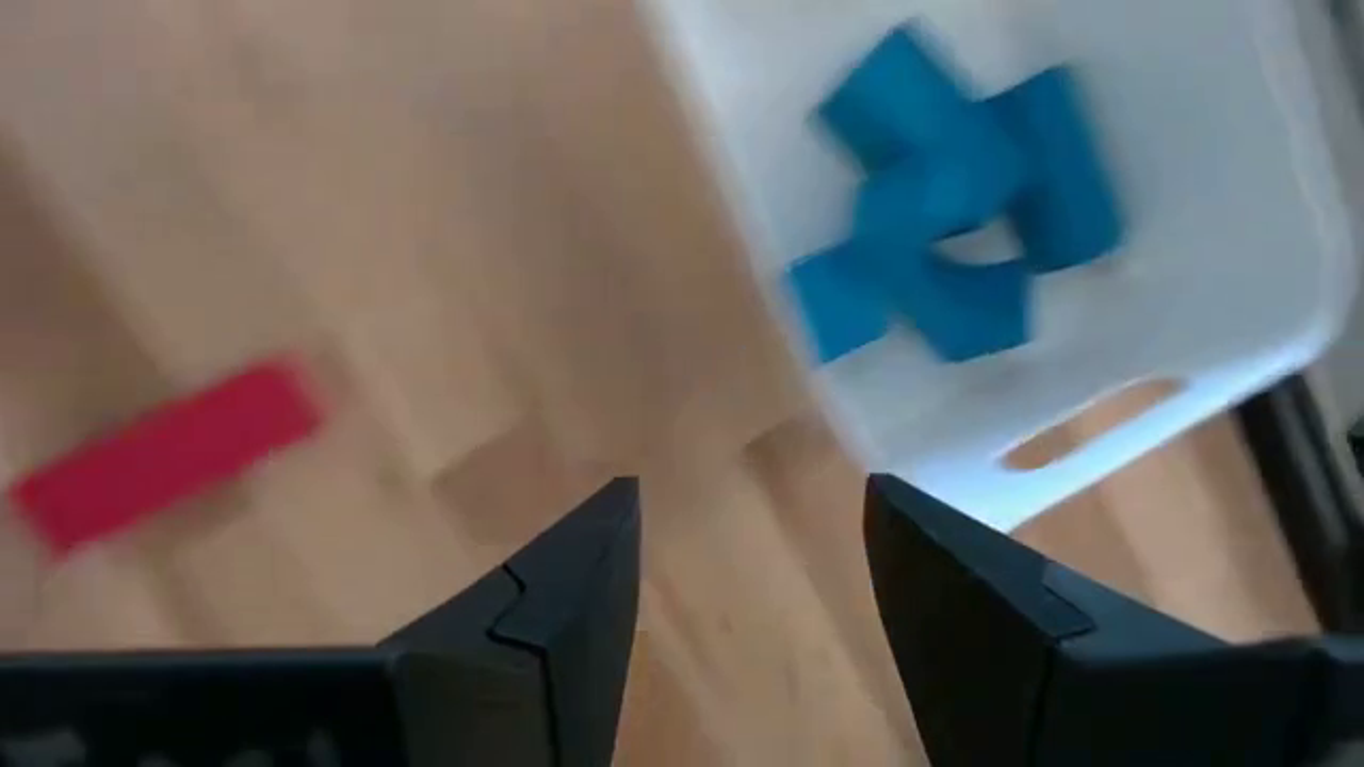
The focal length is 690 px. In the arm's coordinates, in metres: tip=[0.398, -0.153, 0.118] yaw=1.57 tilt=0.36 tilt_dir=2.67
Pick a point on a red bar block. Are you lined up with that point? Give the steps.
Red bar block: pixel (205, 435)
Spot straight below the gripper: (665, 425)
Gap right in the image ≈ -0.133 m
Gap up in the image ≈ 0.001 m
Image right, in the arm's axes = (cos(yaw), sin(yaw)) = (cos(1.57), sin(1.57)) = (0.001, 1.000)
Image up, in the arm's axes = (-sin(yaw), cos(yaw)) = (-1.000, 0.001)
Move = gap right × image right + gap up × image up = -0.133 × (0.001, 1.000) + 0.001 × (-1.000, 0.001) = (-0.001, -0.133) m
New position = tip + move = (0.398, -0.153) + (-0.001, -0.133) = (0.397, -0.286) m
Distance to move = √((-0.001)² + (-0.133)²) = 0.133 m
Lined up (within 0.02 m)? 0.133 ≥ 0.02, so no
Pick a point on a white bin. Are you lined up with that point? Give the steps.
White bin: pixel (1209, 307)
Spot straight below the gripper: (665, 425)
Gap right in the image ≈ 0.159 m
Gap up in the image ≈ 0.038 m
Image right, in the arm's axes = (cos(yaw), sin(yaw)) = (cos(1.57), sin(1.57)) = (0.001, 1.000)
Image up, in the arm's axes = (-sin(yaw), cos(yaw)) = (-1.000, 0.001)
Move = gap right × image right + gap up × image up = 0.159 × (0.001, 1.000) + 0.038 × (-1.000, 0.001) = (-0.038, 0.159) m
New position = tip + move = (0.398, -0.153) + (-0.038, 0.159) = (0.360, 0.006) m
Distance to move = √((-0.038)² + 0.159²) = 0.163 m
Lined up (within 0.02 m)? 0.163 ≥ 0.02, so no
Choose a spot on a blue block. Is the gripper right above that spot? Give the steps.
Blue block: pixel (1062, 211)
Spot straight below the gripper: (665, 425)
Gap right in the image ≈ 0.128 m
Gap up in the image ≈ 0.070 m
Image right, in the arm's axes = (cos(yaw), sin(yaw)) = (cos(1.57), sin(1.57)) = (0.001, 1.000)
Image up, in the arm's axes = (-sin(yaw), cos(yaw)) = (-1.000, 0.001)
Move = gap right × image right + gap up × image up = 0.128 × (0.001, 1.000) + 0.070 × (-1.000, 0.001) = (-0.070, 0.128) m
New position = tip + move = (0.398, -0.153) + (-0.070, 0.128) = (0.328, -0.025) m
Distance to move = √((-0.070)² + 0.128²) = 0.146 m
Lined up (within 0.02 m)? 0.146 ≥ 0.02, so no
